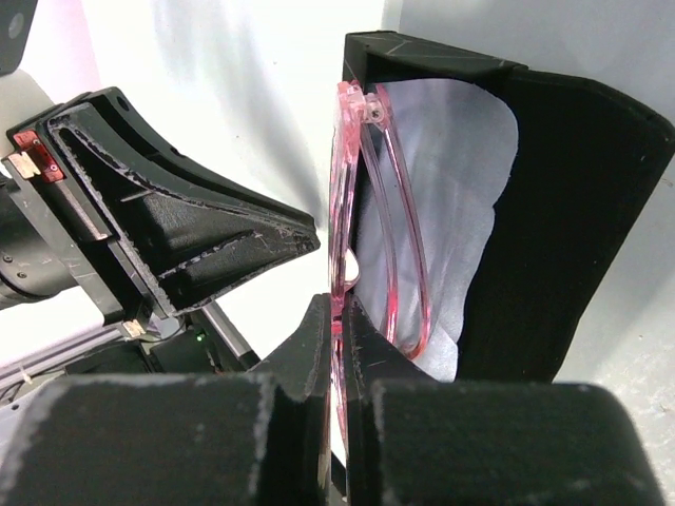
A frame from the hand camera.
In this photo, of the spot at pixel x=480, y=24 and the pale cloth at x=454, y=201, the one closer to the camera is the spot at pixel x=480, y=24.
In this photo, of the spot at pixel x=56, y=290 and the spot at pixel x=409, y=55, the one closer to the camera is the spot at pixel x=409, y=55.
In this photo, of the spot at pixel x=652, y=439 and the spot at pixel x=173, y=185, the one closer to the camera is the spot at pixel x=652, y=439.
In this photo, of the spot at pixel x=619, y=284 and the spot at pixel x=342, y=337, the one closer to the camera is the spot at pixel x=342, y=337.
From the spot at pixel x=619, y=284 to the pale cloth at x=454, y=201 it is 6.1 centimetres.
The distance of the spot at pixel x=652, y=439 from the spot at pixel x=173, y=185 is about 20.1 centimetres.
